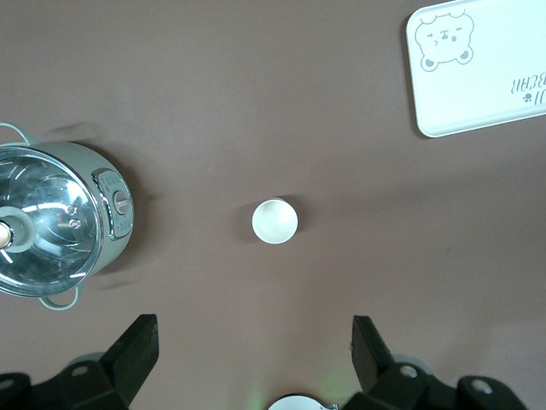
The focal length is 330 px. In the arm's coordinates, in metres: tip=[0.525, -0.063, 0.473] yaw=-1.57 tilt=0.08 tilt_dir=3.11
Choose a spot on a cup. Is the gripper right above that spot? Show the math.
Cup: at (275, 217)
Where the gripper would land: (270, 203)
Gap right in the picture ≈ 0.010 m
Gap up in the picture ≈ -0.022 m
Picture right, in the arm's axes = (cos(yaw), sin(yaw)) = (cos(-1.57), sin(-1.57)) = (0.001, -1.000)
Picture up, in the arm's axes = (-sin(yaw), cos(yaw)) = (1.000, 0.001)
Move = gap right × picture right + gap up × picture up = 0.010 × (0.001, -1.000) + (-0.022) × (1.000, 0.001) = (-0.022, -0.010) m
Target = tip + move = (0.525, -0.063) + (-0.022, -0.010) = (0.503, -0.073) m
Distance to move = √((-0.022)² + (-0.010)²) = 0.024 m
Lined up (within 0.02 m)? 0.024 ≥ 0.02, so no
